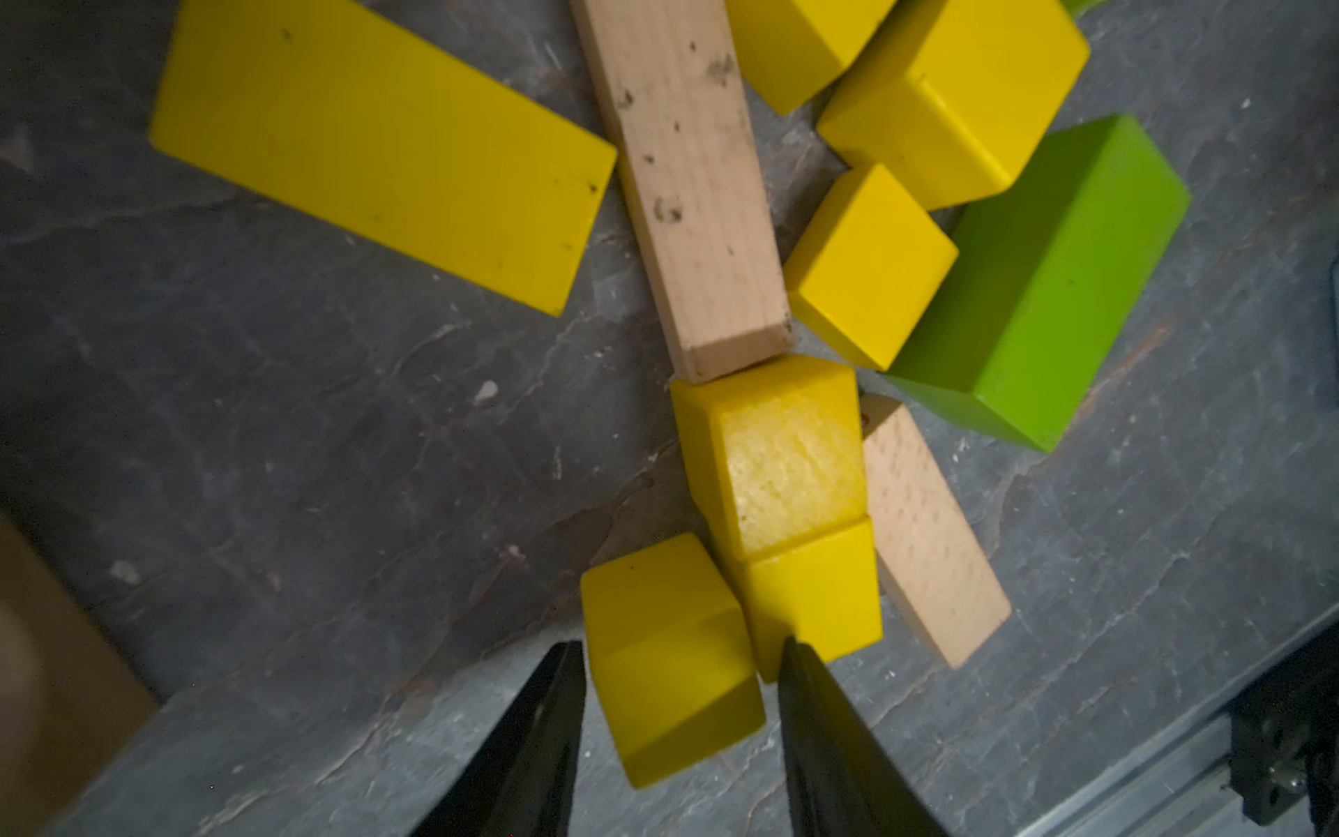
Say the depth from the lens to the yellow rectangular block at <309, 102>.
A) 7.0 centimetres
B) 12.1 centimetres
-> A
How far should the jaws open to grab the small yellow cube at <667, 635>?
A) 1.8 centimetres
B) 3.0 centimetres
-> B
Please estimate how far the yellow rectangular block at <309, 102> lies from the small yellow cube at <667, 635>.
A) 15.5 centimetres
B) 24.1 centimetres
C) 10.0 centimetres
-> C
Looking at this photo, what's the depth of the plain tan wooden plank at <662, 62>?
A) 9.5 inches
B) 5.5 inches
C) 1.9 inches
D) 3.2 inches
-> D
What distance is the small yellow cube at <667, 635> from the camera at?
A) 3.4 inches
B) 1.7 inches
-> A
